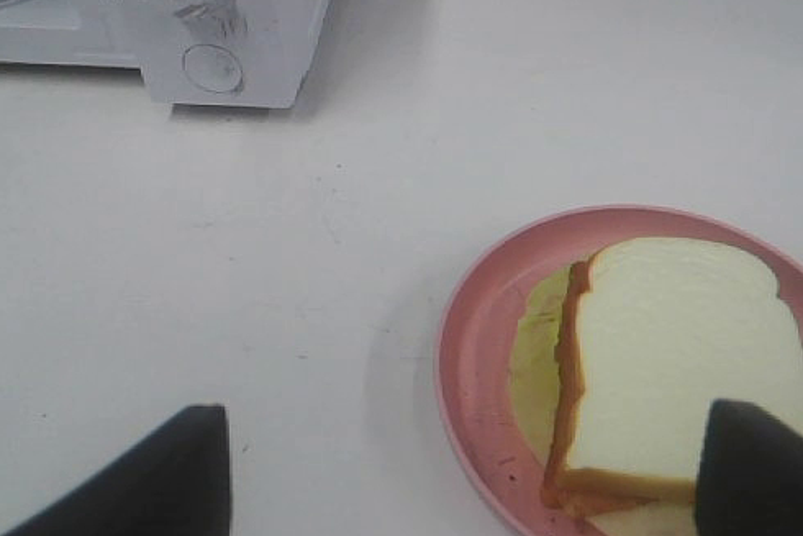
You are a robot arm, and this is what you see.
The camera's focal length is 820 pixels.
lateral delta fingertips to the round pink plate @ (484, 361)
Give it in cm. Positive means left.
=> -1.5
How far is the round pink plate @ (484, 361) in front of your fingers, counting only the gripper's forward direction (cm)?
=> 26.5
quick check: the sandwich @ (671, 379) left or right of the tool tip
=> right
remaining end effector advance to the sandwich @ (671, 379) (cm)?
=> 20.8
